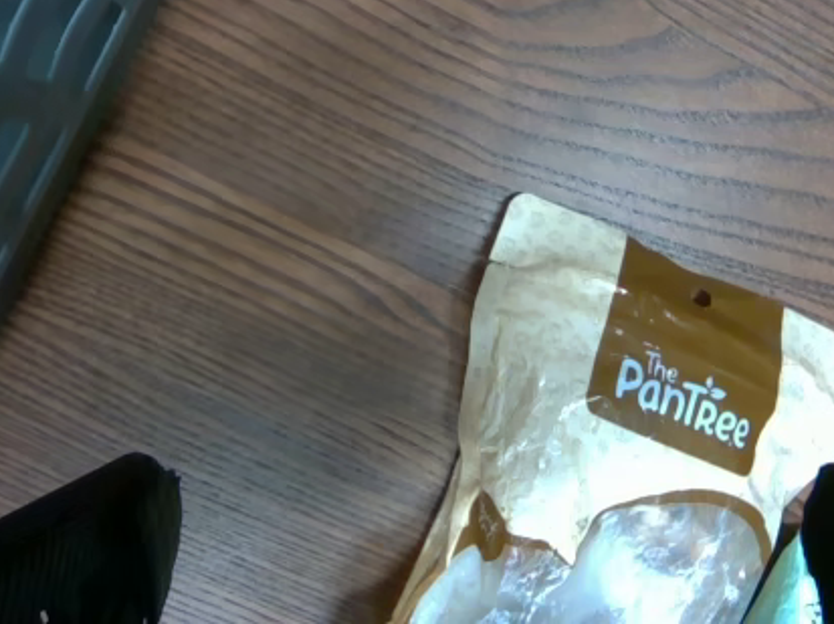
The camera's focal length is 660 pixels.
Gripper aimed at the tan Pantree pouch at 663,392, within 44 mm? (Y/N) N
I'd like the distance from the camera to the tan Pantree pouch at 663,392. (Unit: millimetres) About 214 mm.
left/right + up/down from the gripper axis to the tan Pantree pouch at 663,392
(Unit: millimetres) 60 mm to the right; 60 mm down.
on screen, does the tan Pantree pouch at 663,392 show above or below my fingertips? Above.
